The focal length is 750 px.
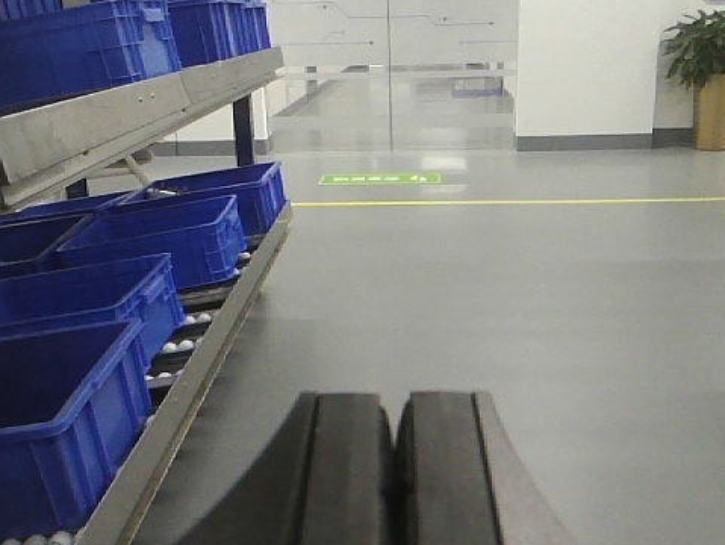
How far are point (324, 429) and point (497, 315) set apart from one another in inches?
95.43

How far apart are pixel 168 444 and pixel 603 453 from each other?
0.989m

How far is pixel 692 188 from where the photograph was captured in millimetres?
3984

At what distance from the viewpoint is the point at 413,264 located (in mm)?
3001

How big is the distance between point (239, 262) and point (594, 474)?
1.073 meters

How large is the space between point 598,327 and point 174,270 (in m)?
1.318

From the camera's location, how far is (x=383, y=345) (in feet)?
7.566

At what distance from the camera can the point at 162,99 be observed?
1309 millimetres

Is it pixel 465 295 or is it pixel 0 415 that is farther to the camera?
pixel 465 295

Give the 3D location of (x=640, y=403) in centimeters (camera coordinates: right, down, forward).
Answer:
(71.3, 33.4, 192.3)

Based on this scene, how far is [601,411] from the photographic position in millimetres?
1900

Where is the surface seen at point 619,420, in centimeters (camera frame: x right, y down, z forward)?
(63.5, 36.3, 185.8)

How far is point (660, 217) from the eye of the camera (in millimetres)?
3496

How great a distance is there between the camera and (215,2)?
171.7cm

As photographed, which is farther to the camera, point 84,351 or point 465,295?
point 465,295

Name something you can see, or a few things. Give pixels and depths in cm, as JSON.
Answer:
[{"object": "metal rack", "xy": [97, 124], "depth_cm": 103.5}]

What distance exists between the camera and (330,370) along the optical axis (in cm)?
216.9
